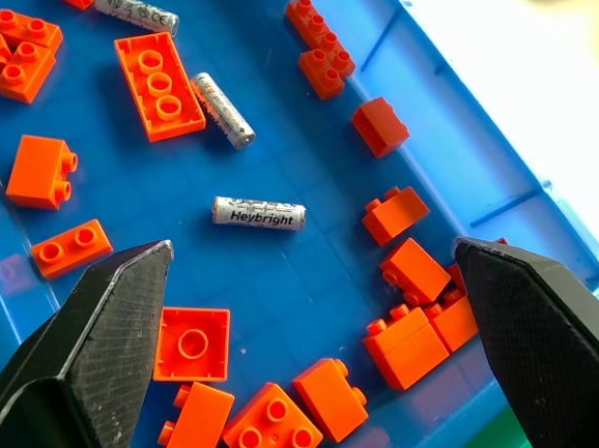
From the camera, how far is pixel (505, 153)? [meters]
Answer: Maybe 0.201 m.
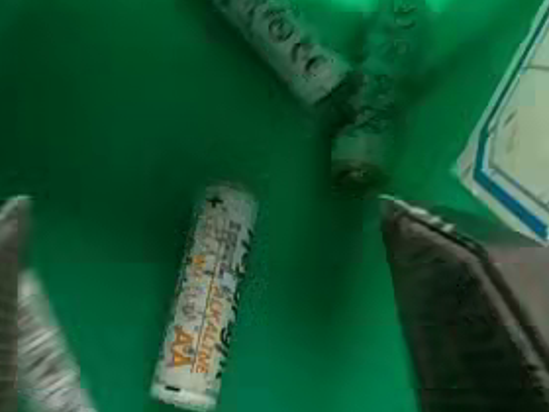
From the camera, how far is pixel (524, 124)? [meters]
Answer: Maybe 0.140 m.
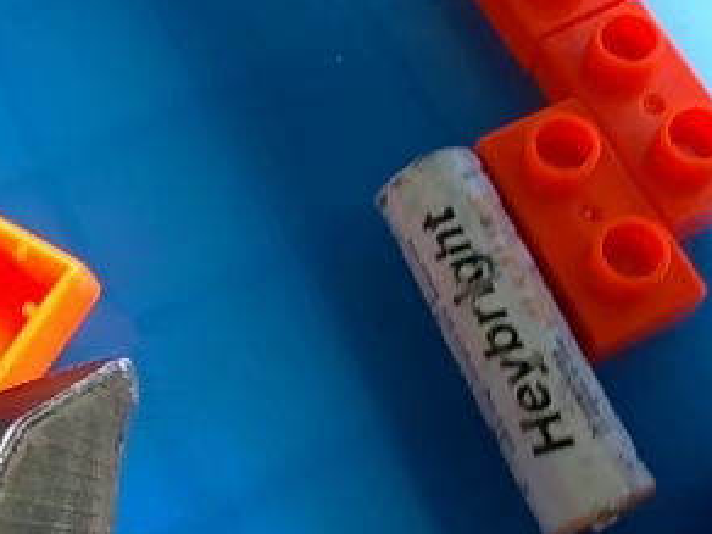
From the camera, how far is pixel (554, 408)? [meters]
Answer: Maybe 0.107 m.
